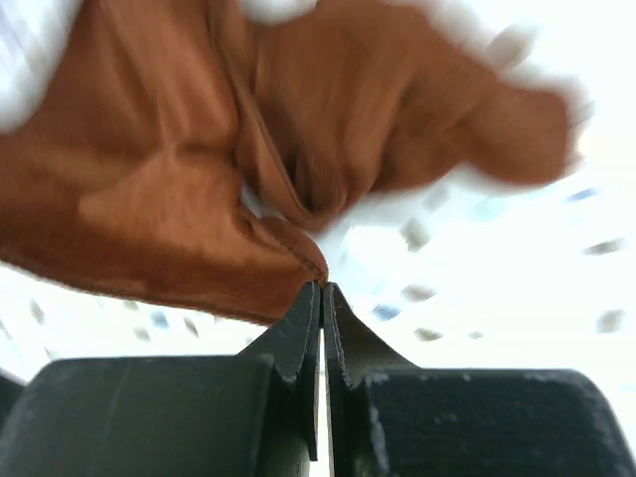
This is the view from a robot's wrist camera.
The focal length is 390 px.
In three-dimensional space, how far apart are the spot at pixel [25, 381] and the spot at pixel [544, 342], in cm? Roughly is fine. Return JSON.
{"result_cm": 49}
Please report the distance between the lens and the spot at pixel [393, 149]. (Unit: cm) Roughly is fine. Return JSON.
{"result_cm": 24}
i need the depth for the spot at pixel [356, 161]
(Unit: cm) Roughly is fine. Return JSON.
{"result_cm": 23}
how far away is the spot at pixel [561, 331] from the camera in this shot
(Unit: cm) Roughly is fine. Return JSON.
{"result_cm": 25}
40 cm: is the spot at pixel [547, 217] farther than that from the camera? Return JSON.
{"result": false}
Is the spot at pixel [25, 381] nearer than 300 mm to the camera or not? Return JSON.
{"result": false}
